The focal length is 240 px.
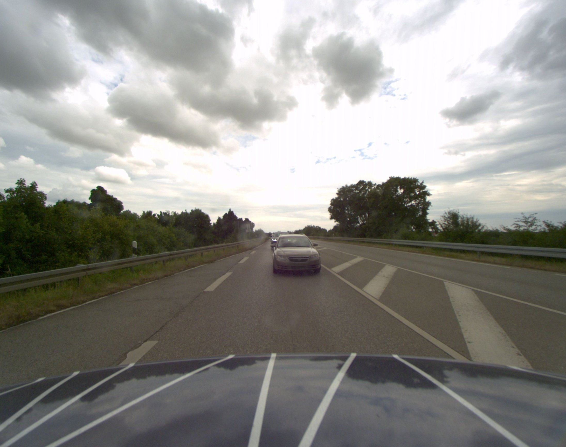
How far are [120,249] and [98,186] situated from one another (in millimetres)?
12107

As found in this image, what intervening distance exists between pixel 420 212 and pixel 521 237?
1701 cm

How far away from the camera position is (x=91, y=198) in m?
25.0

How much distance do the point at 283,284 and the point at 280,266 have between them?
710 millimetres

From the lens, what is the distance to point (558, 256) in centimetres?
836

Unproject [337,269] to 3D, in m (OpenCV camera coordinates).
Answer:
(2.28, 1.98, 10.03)

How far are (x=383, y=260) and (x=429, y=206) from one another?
20.8m

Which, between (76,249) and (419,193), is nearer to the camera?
(76,249)

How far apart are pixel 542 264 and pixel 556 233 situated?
1.37 metres

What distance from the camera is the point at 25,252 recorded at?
1304cm

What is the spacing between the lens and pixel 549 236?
10.2 metres

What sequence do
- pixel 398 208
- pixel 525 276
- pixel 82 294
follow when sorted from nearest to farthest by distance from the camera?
pixel 82 294
pixel 525 276
pixel 398 208

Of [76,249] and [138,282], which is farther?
[76,249]

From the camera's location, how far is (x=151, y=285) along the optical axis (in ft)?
24.7

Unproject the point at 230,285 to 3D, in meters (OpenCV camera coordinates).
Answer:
(-1.68, 1.98, 7.34)

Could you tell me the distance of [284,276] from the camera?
28.3 ft

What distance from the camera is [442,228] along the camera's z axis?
1649 cm

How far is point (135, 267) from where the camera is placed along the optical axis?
8094mm

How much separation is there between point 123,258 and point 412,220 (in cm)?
2977

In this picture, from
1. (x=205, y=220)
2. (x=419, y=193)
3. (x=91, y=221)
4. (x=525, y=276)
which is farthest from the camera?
(x=205, y=220)

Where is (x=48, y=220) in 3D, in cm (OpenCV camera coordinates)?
(-1524, -20, 1478)

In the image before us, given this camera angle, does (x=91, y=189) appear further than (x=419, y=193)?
No

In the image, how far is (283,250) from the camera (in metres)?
9.22
